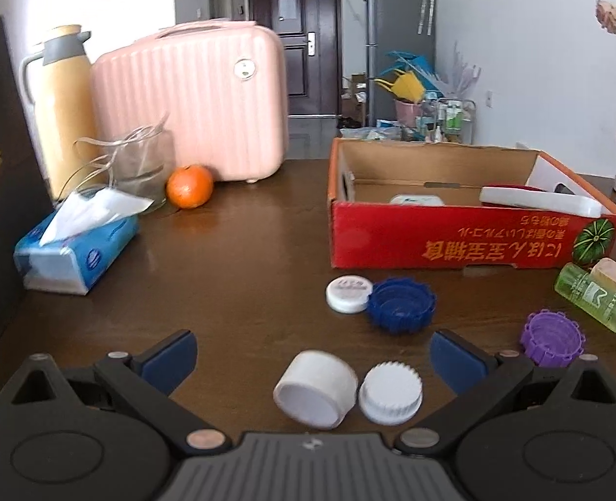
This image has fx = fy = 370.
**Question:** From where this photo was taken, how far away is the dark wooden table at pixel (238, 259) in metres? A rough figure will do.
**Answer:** 0.37 metres

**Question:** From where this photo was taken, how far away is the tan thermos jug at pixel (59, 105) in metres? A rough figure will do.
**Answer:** 0.47 metres

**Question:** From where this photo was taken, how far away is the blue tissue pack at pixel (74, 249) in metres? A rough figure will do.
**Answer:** 0.30 metres

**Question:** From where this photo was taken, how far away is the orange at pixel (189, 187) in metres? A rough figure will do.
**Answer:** 0.46 metres

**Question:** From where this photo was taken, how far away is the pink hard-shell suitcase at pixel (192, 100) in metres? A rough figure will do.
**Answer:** 0.47 metres

